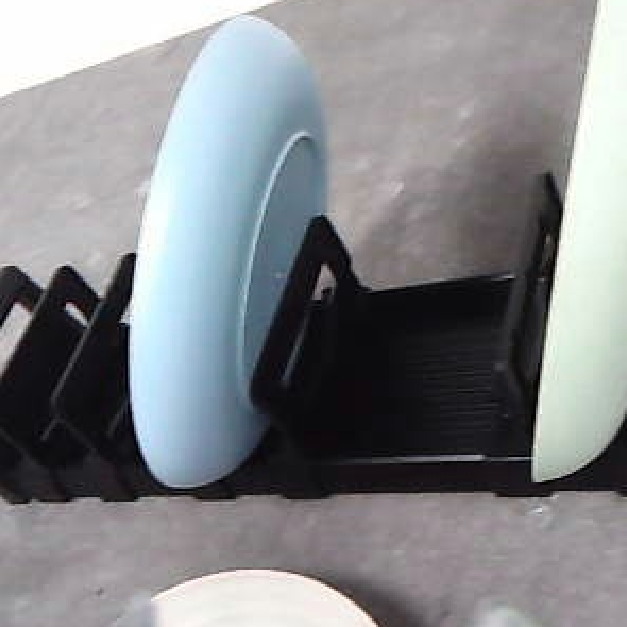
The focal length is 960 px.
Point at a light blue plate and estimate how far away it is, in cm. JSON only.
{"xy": [241, 177], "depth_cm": 32.9}
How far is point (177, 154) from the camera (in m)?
0.314
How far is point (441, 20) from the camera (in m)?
0.636
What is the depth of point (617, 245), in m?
0.245
